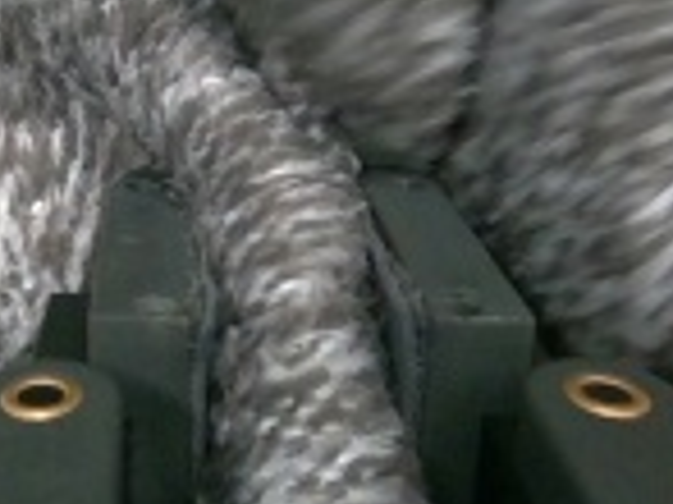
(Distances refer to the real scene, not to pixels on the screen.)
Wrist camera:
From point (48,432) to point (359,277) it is 3.2 centimetres.
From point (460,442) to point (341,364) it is 1.1 centimetres.
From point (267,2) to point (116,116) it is 1.9 centimetres.
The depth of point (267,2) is 8.9 centimetres.
